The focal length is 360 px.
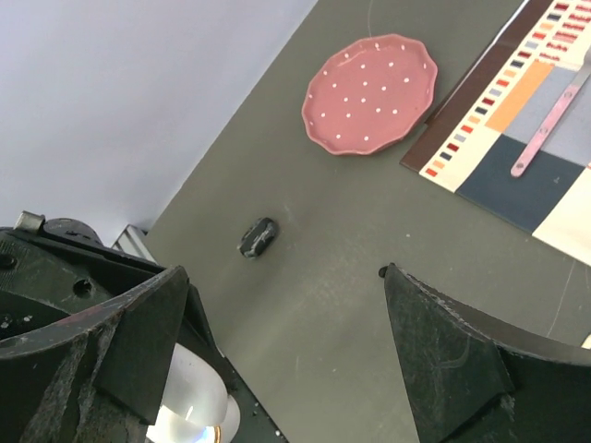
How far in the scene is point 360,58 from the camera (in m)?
0.549

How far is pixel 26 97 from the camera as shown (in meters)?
0.503

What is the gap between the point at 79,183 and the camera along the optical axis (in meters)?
0.612

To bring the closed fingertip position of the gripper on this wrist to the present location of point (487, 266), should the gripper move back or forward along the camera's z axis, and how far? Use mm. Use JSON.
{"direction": "forward", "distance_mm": 239}

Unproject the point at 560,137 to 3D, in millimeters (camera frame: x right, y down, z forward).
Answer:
(289, -95, 390)

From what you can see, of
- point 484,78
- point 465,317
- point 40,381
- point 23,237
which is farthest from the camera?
point 484,78

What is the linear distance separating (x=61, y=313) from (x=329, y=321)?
0.329 metres

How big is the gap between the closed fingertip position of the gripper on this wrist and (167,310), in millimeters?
48

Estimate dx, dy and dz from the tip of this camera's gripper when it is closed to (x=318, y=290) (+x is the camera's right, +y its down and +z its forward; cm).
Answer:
(3.4, 6.6, 32.8)

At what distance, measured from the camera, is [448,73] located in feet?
1.581

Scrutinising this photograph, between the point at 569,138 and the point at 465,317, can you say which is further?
the point at 569,138

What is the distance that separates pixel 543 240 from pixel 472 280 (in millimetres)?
80

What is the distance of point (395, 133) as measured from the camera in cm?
48.2

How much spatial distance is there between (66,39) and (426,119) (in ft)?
1.659

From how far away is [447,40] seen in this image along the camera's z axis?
500 millimetres

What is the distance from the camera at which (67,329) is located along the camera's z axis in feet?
0.270

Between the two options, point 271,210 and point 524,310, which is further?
point 271,210

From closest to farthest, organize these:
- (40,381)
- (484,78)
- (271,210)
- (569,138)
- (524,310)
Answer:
(40,381) < (524,310) < (569,138) < (484,78) < (271,210)

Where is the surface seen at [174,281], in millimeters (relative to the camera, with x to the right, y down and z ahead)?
(-44, 21, 133)

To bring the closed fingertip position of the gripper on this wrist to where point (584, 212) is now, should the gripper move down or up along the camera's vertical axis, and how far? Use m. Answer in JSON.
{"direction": "up", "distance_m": 0.032}

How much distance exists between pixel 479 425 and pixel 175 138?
0.690 meters

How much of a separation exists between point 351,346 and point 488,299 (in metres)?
0.162

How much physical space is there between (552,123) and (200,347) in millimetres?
428

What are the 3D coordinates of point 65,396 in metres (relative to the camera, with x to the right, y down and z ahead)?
(-0.044, 0.033, 0.068)

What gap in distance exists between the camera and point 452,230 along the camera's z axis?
41.8 centimetres

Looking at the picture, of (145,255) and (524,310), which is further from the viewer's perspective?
(145,255)

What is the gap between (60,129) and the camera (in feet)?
1.808
